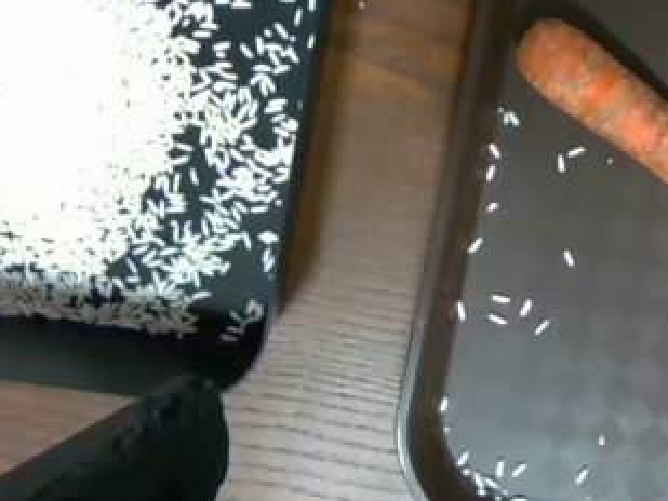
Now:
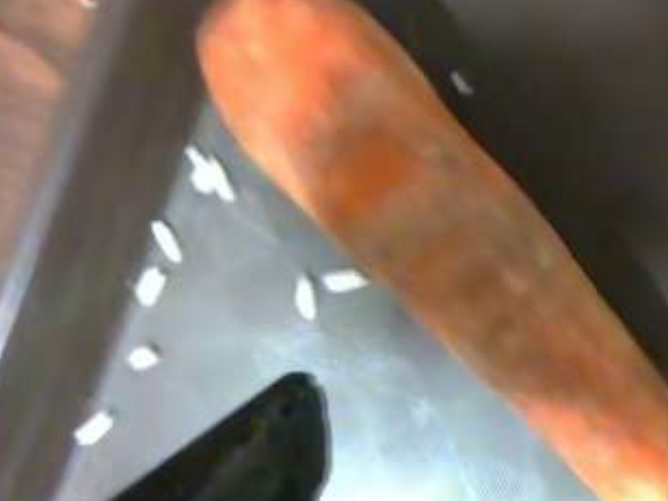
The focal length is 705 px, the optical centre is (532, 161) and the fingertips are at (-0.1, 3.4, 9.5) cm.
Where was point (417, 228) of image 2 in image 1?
[622, 102]
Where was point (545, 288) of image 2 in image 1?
out of view
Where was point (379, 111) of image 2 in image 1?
[600, 61]
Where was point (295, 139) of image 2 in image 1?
[572, 77]
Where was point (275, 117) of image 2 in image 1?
[564, 70]
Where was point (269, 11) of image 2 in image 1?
[552, 32]
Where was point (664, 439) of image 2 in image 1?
out of view
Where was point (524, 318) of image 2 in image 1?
out of view
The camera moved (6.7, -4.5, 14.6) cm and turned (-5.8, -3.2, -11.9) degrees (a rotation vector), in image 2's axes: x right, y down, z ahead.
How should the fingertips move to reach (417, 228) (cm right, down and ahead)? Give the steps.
In image 1: (622, 102)
Lens distortion: small
With the camera's turn undone = (622, 102) rotated by (5.8, 3.2, 11.9) degrees = (681, 53)
Shift in x = 681 - 417 = 264 px
Pixels from centre = 681 - 532 = 149 px
Depth = (focal length · move right - pixels from centre · move ahead) / shift = (705 · 6.7 - 149 · 14.6) / 264 = (4723.5 - 2175.4) / 264 = 2548.1 / 264 = 9.7 cm
Right of the camera = (x - centre x) · depth / focal length = (417 - 532) · 9.7 / 705 = -1.6 cm
Down from the camera = (y - centre y) · depth / focal length = (228 - 161) · 9.7 / 705 = 0.9 cm
Offset = (right, down, depth) - fingertips = (-1.6, 0.9, 9.7) - (-0.1, 3.4, 9.5) = (-1.5, -2.5, 0.2) cm
Between the fingers? no
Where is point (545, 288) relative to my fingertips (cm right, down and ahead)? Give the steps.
In image 1: out of view, so can't triangulate
Depth by eye ≈ 10.1 cm
Right of the camera = (x - centre x) · depth / focal length = (545 - 532) · 10.1 / 705 = 0.2 cm
Down from the camera = (y - centre y) · depth / focal length = (288 - 161) · 10.1 / 705 = 1.8 cm
Offset = (right, down, depth) - fingertips = (0.2, 1.8, 10.1) - (-0.1, 3.4, 9.5) = (0.3, -1.6, 0.6) cm
Between the fingers? maybe
